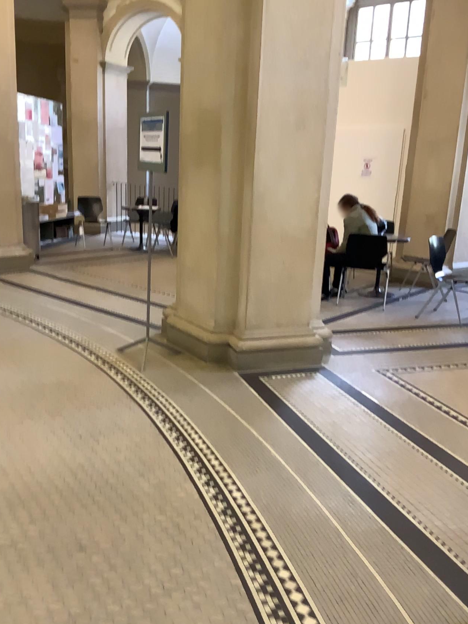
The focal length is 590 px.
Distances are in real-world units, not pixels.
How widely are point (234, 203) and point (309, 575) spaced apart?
280 cm

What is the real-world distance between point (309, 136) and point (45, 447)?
275 centimetres

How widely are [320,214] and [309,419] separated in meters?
1.74

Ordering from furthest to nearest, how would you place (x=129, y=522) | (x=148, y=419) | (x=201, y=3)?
(x=201, y=3)
(x=148, y=419)
(x=129, y=522)

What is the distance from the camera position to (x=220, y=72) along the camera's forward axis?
4.23 meters

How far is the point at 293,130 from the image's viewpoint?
415cm

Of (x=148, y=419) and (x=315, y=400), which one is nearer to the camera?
(x=148, y=419)

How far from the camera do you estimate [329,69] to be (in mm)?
4180

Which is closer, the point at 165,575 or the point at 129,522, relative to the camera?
the point at 165,575

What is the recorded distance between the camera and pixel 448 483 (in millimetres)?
2955

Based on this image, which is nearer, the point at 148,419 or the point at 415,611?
the point at 415,611

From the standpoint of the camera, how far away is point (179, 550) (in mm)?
2361

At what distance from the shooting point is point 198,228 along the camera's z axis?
464 centimetres

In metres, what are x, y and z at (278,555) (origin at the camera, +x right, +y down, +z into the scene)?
(0.18, 0.96, 2.35)

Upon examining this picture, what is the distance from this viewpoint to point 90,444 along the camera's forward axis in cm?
318

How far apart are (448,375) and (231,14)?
3.03 m

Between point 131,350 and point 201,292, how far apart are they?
2.39 ft

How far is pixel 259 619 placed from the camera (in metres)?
2.01

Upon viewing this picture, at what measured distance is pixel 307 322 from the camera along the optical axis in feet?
14.9

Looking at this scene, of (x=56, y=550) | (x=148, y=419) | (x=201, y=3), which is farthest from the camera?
(x=201, y=3)

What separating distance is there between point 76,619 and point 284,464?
1.39 metres

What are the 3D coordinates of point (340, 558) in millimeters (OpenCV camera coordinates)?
(421, 976, 2353)

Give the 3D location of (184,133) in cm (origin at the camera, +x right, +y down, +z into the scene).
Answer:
(-38, -138, 457)
